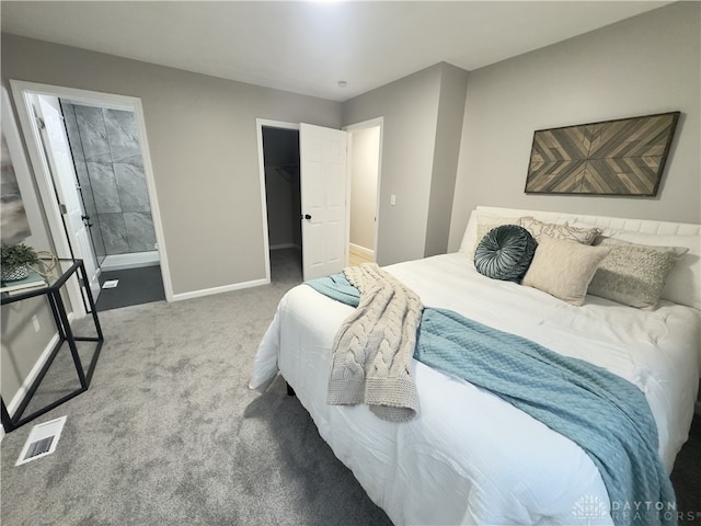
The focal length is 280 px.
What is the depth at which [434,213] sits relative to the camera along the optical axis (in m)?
2.93

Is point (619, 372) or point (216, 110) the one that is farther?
point (216, 110)

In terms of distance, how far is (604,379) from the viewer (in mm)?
942

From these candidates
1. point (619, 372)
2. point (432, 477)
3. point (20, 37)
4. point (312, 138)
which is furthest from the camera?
point (312, 138)

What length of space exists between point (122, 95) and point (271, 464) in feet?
10.6

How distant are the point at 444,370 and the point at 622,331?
970 millimetres

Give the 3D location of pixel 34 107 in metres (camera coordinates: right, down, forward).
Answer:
(-2.65, -1.30, 2.34)

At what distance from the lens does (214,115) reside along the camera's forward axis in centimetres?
297

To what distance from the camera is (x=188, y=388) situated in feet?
6.17

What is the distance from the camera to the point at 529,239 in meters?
1.91

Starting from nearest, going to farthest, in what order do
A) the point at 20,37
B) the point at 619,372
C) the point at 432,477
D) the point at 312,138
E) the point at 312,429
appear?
1. the point at 432,477
2. the point at 619,372
3. the point at 312,429
4. the point at 20,37
5. the point at 312,138

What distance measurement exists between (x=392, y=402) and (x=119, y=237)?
522 cm

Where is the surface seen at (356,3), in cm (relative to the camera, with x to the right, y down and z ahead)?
(4, -161, 173)

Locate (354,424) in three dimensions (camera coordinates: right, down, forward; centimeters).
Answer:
(1, 63, 109)

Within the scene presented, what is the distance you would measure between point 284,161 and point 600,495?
567 centimetres

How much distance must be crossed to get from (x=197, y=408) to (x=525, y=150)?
10.4ft

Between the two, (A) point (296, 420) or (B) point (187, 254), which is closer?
(A) point (296, 420)

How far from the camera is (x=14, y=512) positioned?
1168 millimetres

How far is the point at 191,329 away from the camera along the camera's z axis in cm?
260

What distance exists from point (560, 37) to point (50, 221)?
174 inches

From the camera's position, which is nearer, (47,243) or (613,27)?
(613,27)

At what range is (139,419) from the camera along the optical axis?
1.63 m

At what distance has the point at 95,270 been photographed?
3.61 m
